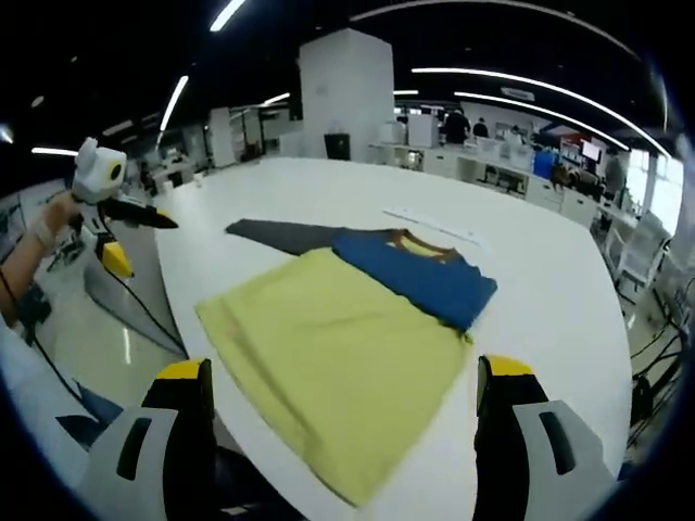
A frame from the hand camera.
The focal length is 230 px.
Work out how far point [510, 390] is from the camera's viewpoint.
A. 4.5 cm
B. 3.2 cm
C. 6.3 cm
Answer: C
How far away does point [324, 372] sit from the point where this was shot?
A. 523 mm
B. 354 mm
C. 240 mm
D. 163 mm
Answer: C
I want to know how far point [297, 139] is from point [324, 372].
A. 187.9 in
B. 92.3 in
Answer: B
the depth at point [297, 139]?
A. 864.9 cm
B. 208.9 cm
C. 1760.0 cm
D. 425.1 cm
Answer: B
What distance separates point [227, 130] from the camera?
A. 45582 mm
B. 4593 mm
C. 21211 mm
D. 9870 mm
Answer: B
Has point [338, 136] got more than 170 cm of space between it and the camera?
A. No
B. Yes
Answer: B
